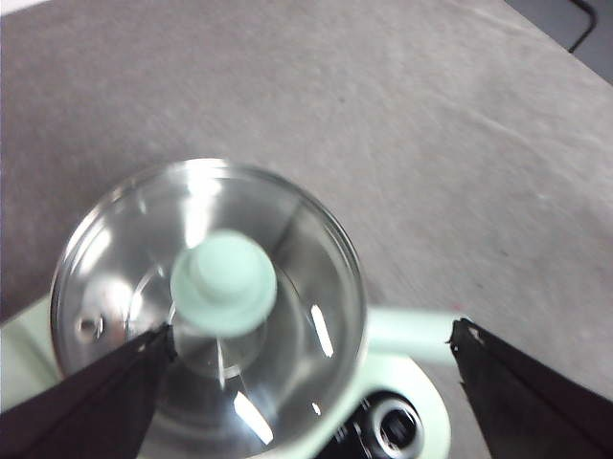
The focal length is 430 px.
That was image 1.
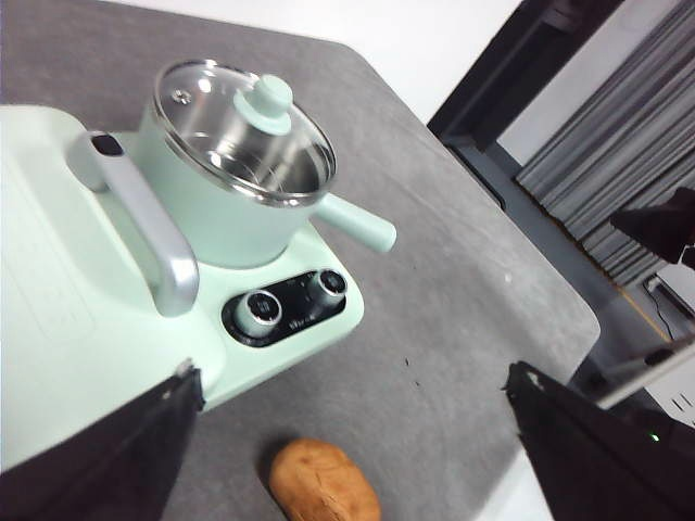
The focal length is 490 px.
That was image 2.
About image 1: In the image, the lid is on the left.
